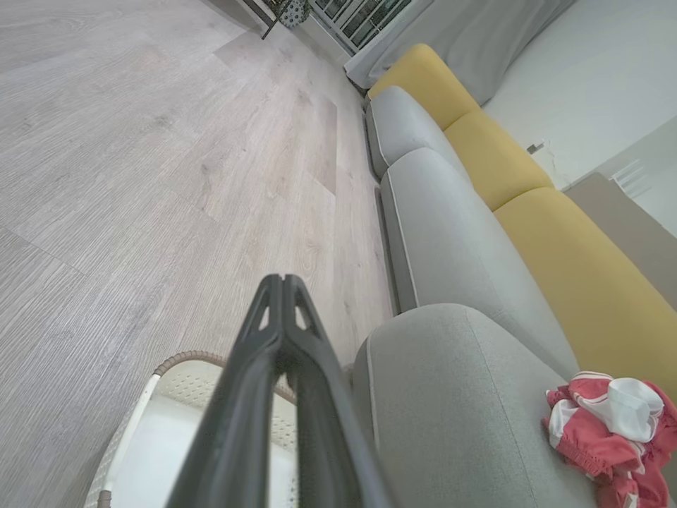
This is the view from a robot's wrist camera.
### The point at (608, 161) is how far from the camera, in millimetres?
That's 2115 mm.

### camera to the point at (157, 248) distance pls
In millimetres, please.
Depth: 644 mm.

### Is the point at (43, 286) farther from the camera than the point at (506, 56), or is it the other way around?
The point at (506, 56), by depth.

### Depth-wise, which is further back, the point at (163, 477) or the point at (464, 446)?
The point at (464, 446) is farther.

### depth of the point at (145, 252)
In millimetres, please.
Around 619 mm.

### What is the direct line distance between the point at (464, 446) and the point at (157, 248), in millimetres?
About 626 mm.

